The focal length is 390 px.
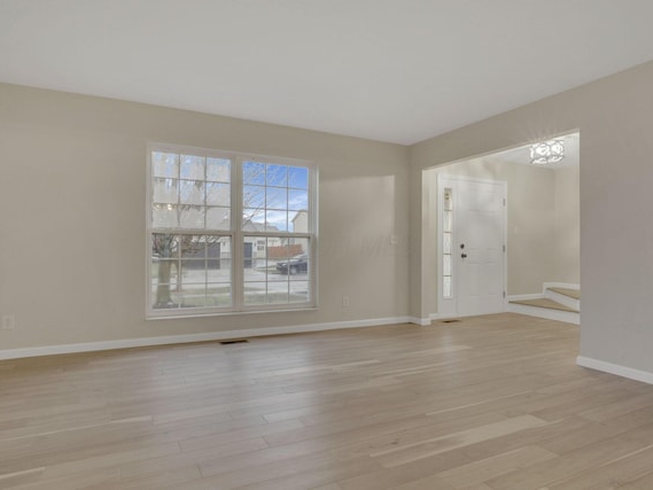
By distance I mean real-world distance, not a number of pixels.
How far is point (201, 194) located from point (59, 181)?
1339 millimetres

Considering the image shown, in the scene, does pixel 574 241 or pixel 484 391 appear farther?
pixel 574 241

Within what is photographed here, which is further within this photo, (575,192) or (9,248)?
(575,192)

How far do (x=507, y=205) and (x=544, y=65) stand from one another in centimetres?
374

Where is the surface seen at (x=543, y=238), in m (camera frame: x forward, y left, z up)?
(6.82, -3.90, 0.12)

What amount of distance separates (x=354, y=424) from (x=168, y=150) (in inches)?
140

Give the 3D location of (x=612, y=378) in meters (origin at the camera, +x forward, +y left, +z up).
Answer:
(3.08, -2.34, -1.09)

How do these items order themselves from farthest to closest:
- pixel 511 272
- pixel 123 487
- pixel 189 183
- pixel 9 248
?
1. pixel 511 272
2. pixel 189 183
3. pixel 9 248
4. pixel 123 487

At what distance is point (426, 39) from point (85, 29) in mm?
2409

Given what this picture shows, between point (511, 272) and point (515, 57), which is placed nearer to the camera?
point (515, 57)

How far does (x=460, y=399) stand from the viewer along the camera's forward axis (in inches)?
105

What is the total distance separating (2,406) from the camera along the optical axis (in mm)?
2634

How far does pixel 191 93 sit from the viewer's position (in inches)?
153

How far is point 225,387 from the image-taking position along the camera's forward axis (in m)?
2.96

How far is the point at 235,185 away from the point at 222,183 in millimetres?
159

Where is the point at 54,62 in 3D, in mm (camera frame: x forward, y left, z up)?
(3296, 2239, 1506)

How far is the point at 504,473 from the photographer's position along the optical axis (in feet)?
5.80

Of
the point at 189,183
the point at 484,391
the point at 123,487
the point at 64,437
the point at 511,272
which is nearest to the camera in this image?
the point at 123,487

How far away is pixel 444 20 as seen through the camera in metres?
2.54

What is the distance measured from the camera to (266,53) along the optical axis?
3045 mm

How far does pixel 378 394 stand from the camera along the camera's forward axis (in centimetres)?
279

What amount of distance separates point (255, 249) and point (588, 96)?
149 inches

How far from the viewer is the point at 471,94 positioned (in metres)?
3.74
